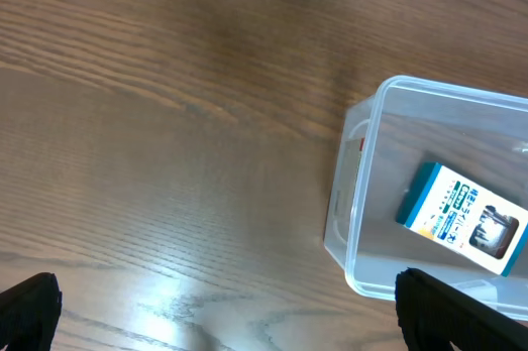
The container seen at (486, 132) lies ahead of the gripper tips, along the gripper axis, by 288 mm.
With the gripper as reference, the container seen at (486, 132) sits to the right.
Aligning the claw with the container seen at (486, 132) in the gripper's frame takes 288 mm right and 56 mm down.
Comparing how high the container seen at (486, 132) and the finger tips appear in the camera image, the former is higher.
